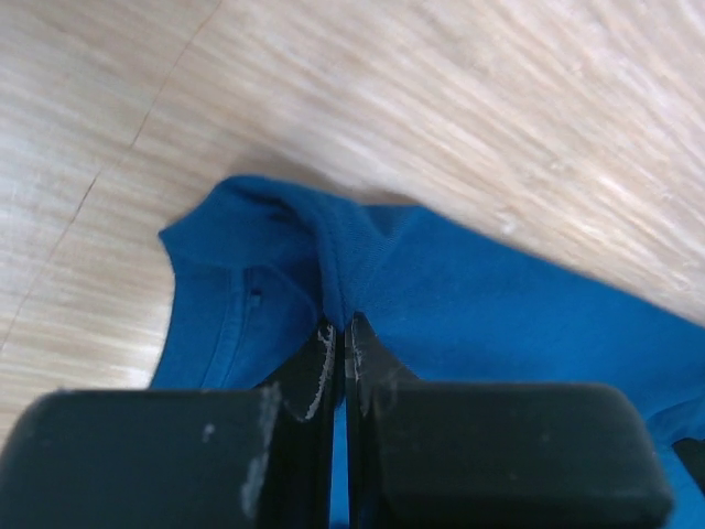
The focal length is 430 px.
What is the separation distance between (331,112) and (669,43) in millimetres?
154

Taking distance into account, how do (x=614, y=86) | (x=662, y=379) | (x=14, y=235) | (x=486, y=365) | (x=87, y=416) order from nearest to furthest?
1. (x=87, y=416)
2. (x=14, y=235)
3. (x=614, y=86)
4. (x=486, y=365)
5. (x=662, y=379)

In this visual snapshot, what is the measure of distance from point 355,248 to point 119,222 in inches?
3.14

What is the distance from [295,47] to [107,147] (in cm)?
6.6

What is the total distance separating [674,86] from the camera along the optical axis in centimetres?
19.4

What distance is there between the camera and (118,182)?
0.440 feet

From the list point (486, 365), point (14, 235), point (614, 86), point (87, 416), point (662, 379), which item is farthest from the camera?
point (662, 379)

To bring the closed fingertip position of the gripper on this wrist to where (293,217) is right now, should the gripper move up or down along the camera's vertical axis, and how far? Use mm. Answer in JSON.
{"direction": "up", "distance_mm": 36}

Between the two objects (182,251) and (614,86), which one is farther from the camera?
(614,86)

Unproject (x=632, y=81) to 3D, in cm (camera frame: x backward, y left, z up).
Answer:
(-18.5, -12.1, 8.0)

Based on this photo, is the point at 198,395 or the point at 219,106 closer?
the point at 198,395

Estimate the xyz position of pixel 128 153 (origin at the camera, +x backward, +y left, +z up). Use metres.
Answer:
(-0.132, 0.069, 0.035)

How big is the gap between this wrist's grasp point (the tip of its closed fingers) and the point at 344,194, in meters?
0.046

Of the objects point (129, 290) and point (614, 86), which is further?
point (614, 86)

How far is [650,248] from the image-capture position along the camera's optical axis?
0.753 ft

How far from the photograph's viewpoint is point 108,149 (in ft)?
0.426

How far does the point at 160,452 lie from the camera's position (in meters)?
0.031

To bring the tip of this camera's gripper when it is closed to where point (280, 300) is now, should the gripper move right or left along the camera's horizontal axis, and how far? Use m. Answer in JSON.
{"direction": "left", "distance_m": 0.024}

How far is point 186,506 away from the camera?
0.028m

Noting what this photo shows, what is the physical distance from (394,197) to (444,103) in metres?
0.039

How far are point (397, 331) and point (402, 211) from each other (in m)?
0.052

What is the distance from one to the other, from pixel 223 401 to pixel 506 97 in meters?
0.170

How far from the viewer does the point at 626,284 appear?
0.767ft

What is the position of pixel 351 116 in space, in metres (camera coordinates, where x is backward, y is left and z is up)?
(-0.151, 0.001, 0.052)

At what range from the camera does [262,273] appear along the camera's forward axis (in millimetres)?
159

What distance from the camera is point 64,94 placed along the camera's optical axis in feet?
0.398

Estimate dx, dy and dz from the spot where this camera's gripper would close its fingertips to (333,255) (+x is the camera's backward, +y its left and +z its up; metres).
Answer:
(-0.008, 0.004, 0.022)
